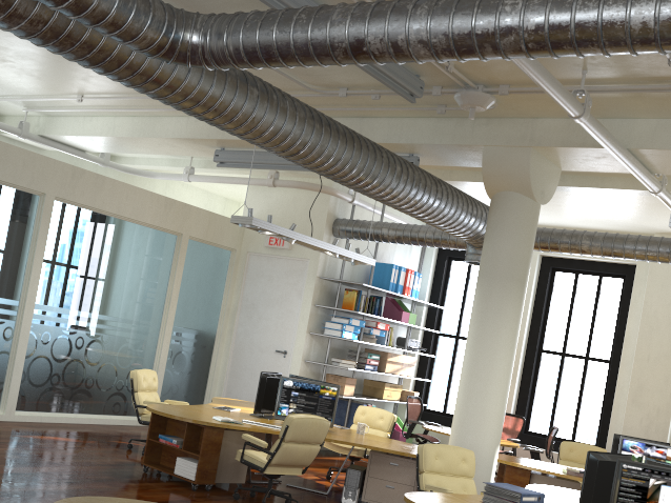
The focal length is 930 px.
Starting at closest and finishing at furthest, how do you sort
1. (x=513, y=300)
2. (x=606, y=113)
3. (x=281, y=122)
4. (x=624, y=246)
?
(x=281, y=122), (x=606, y=113), (x=513, y=300), (x=624, y=246)

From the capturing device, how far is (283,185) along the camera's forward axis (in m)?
14.6

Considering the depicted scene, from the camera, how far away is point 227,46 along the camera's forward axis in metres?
5.82

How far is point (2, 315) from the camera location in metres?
11.5

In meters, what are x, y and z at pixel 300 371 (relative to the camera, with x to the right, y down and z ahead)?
(-0.56, 1.90, 14.82)

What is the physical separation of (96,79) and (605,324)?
15.3 metres

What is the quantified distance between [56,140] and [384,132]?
5.85 metres

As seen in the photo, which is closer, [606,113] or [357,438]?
[606,113]

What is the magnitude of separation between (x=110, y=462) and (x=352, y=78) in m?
4.92

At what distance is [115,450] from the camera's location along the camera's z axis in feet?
36.2

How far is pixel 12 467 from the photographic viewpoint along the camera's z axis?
8.68 metres

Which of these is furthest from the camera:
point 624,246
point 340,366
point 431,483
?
point 340,366

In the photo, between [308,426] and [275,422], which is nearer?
[308,426]

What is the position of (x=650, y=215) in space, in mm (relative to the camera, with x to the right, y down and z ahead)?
(4491, -510, 14663)

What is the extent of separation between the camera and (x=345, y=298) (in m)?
15.2

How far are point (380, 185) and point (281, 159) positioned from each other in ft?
9.72

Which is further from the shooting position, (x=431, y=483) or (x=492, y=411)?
(x=492, y=411)

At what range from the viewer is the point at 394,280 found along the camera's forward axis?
636 inches

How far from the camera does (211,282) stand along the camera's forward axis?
50.0 ft

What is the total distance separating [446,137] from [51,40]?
5.73m

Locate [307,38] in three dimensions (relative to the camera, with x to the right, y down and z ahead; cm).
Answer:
(-17, -123, 552)

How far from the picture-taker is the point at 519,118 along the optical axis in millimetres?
10327

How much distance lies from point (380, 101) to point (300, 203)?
507 centimetres
